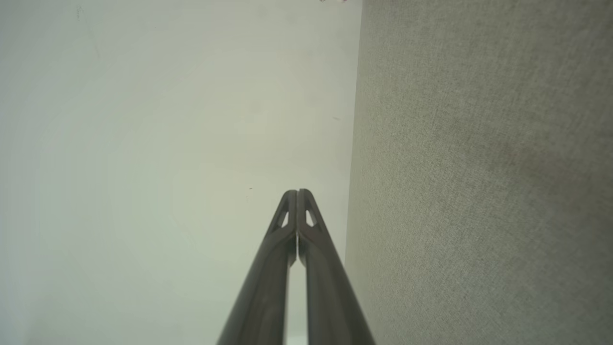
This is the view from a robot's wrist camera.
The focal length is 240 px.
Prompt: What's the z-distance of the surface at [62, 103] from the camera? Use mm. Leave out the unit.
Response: 293

